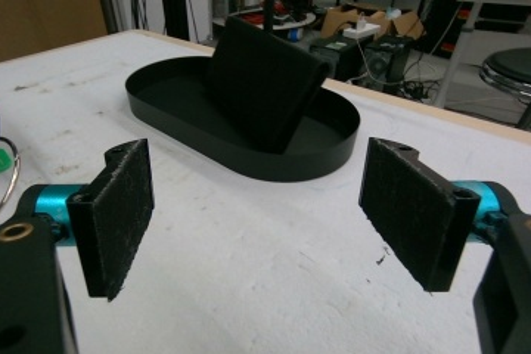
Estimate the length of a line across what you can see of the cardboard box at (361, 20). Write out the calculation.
Real size ≈ 64.3 cm
Edges: (325, 20), (419, 21)
Size in the image = √((419 − 325)² + (21 − 20)²) = 94 px
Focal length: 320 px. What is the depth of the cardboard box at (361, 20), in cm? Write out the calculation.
Depth = focal length × real size / size in the image = 320 × 64.3 / 94 = 218.9 cm
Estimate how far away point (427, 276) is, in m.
0.080
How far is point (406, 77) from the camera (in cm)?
184.9
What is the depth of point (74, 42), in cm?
184.0
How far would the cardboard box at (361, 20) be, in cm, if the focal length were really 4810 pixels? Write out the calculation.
Depth = focal length × real size / size in the image = 4810 × 64.3 / 94 = 3290.2 cm
